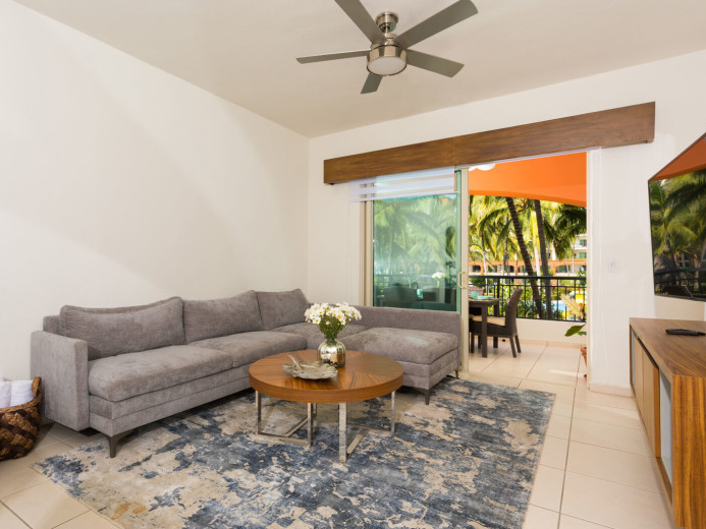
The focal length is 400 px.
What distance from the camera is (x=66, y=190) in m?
2.86

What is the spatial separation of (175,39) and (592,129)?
3.55m

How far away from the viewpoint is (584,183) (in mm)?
6309

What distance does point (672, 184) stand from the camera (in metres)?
2.41

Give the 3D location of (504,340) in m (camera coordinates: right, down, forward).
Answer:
(2.24, 1.13, 6.03)

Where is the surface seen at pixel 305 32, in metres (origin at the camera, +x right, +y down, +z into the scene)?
(-0.36, -1.72, 2.93)

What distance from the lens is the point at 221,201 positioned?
412 centimetres

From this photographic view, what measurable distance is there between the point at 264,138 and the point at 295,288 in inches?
74.8

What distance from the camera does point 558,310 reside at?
7224 millimetres

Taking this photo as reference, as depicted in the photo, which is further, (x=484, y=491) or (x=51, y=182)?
(x=51, y=182)

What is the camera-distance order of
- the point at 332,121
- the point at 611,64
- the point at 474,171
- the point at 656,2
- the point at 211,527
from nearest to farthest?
1. the point at 211,527
2. the point at 656,2
3. the point at 611,64
4. the point at 332,121
5. the point at 474,171

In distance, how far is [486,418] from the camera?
303 cm

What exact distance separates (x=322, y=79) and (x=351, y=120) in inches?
43.8

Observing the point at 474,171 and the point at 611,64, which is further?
the point at 474,171

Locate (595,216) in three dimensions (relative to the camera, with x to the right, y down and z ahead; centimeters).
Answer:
(221, -44, 375)

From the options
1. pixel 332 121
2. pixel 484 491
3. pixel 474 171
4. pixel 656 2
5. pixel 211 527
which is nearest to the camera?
pixel 211 527

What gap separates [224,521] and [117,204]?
8.50 feet

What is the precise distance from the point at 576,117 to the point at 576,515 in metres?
3.20

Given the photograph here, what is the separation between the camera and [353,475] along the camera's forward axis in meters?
2.15

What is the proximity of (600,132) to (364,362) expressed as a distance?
2847mm

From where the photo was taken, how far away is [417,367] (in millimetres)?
3335

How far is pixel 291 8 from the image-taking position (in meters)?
2.66

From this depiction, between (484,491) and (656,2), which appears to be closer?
(484,491)
